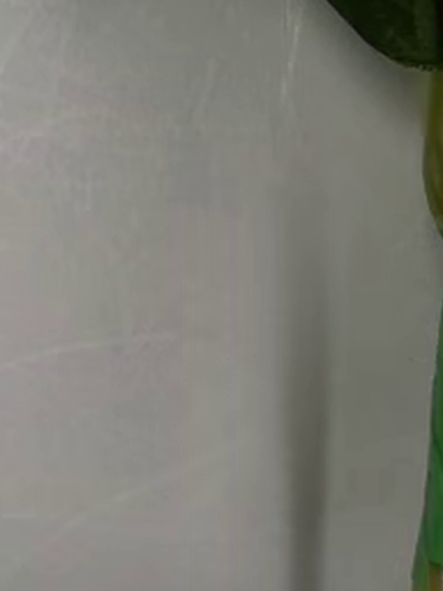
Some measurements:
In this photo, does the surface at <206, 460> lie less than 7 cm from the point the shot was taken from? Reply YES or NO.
NO.
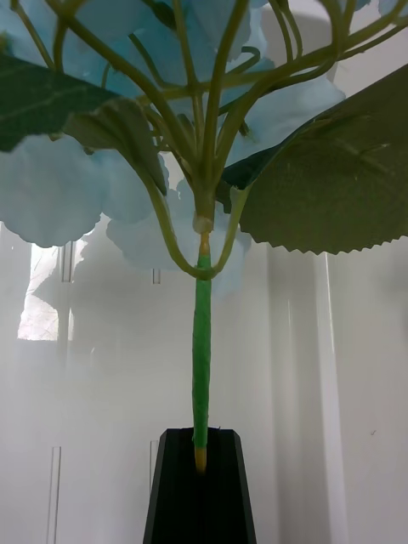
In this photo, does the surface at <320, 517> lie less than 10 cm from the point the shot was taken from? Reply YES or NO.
NO.
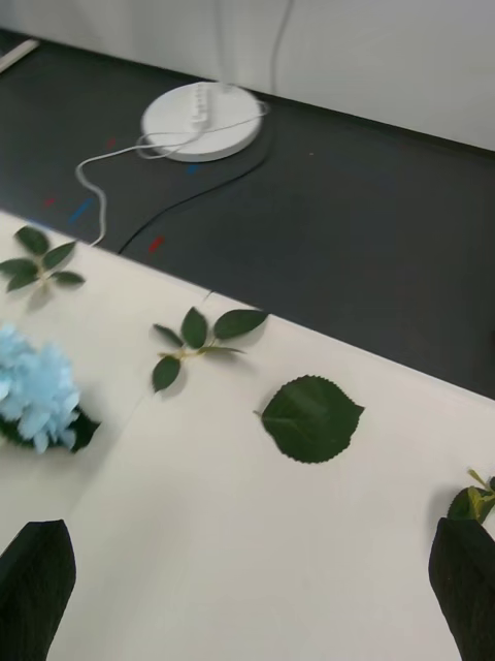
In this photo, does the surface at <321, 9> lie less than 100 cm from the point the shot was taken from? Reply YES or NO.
NO.
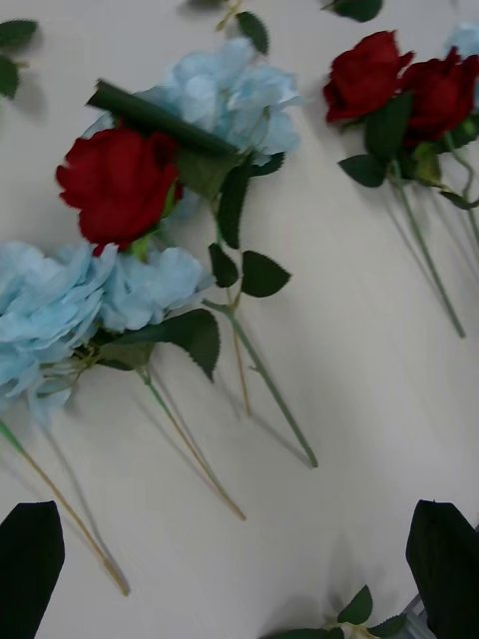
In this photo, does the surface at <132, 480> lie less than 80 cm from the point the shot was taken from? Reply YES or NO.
YES.
